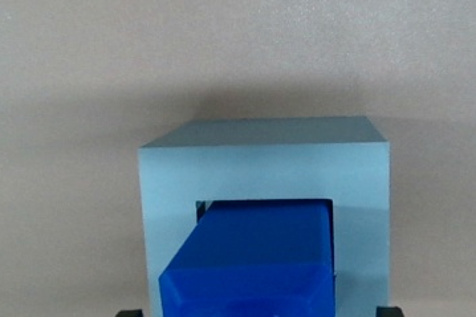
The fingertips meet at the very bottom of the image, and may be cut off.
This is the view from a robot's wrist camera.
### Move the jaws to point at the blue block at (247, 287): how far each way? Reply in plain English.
Move 0.1 inches to the left and 0.7 inches up to align with the blue block at (247, 287).

